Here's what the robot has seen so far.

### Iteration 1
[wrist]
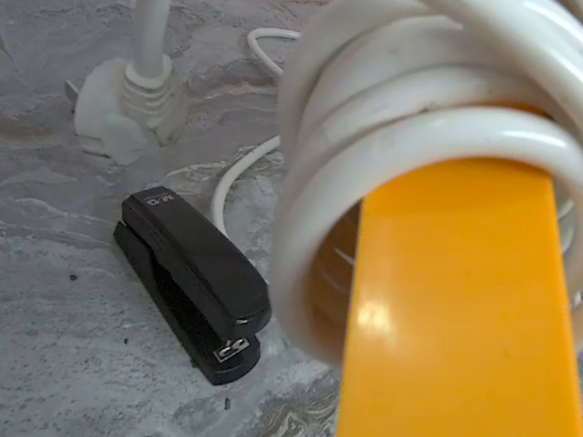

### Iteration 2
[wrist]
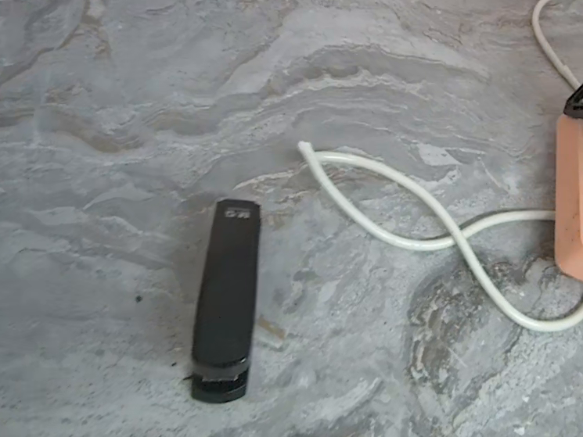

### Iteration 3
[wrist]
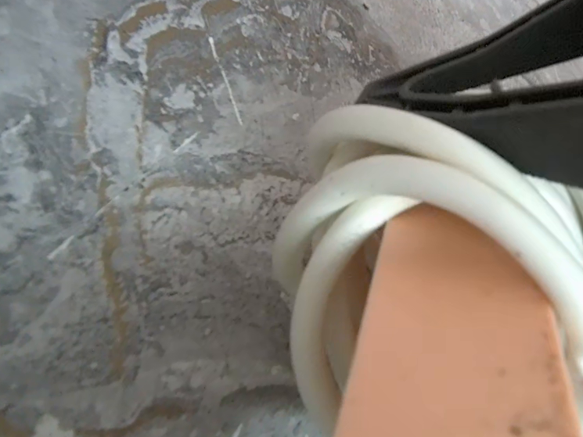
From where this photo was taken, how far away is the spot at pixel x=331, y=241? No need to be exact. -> 4 in
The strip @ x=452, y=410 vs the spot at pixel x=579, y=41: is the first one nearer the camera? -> yep
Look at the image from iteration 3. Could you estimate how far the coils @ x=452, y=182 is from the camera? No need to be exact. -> 4 in
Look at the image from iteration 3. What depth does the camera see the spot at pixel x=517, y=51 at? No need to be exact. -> 5 in
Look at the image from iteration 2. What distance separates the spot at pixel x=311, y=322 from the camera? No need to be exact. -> 13 in
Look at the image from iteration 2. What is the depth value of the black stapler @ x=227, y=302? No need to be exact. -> 12 in
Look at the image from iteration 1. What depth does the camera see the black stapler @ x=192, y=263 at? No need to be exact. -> 11 in
